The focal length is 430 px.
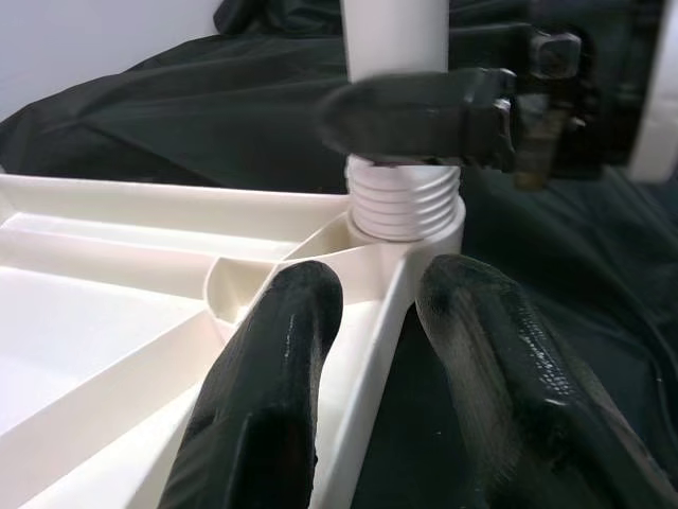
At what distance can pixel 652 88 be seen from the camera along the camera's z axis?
0.113 metres

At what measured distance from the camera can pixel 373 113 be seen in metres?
0.142

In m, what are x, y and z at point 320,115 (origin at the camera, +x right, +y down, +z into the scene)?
(-0.009, -0.051, 0.158)

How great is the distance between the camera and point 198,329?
18.5cm

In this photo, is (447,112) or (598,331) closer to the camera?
(447,112)

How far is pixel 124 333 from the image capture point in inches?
8.64

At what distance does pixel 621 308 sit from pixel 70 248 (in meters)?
0.299

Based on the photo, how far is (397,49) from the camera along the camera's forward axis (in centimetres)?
14.2

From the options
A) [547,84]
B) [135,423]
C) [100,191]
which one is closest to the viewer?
[547,84]

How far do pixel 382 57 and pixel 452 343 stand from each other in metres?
0.105

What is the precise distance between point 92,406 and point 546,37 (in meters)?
0.201

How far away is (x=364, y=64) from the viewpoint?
150 millimetres

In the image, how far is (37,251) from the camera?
0.259 meters

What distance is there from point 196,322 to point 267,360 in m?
0.131

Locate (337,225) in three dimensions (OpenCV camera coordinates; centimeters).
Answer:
(-0.4, -1.4, 20.7)

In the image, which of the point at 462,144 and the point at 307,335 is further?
the point at 462,144

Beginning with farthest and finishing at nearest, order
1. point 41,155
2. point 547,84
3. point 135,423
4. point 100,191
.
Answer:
point 41,155 → point 100,191 → point 135,423 → point 547,84

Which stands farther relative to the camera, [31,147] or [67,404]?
[31,147]

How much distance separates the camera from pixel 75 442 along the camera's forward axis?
0.165m

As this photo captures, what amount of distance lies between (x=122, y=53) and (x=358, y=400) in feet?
2.046

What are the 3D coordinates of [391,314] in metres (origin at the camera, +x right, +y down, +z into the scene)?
(0.019, 0.024, 0.173)

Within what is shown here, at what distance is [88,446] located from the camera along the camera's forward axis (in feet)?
0.544
